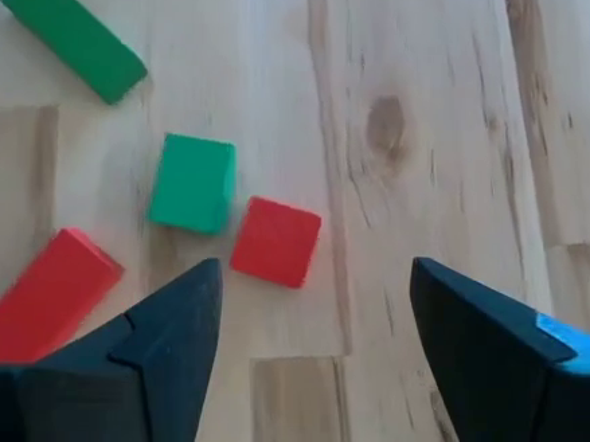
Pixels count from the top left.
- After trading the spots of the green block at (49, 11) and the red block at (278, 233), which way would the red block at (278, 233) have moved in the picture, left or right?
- Left
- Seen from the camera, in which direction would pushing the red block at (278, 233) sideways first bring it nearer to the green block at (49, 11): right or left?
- Left
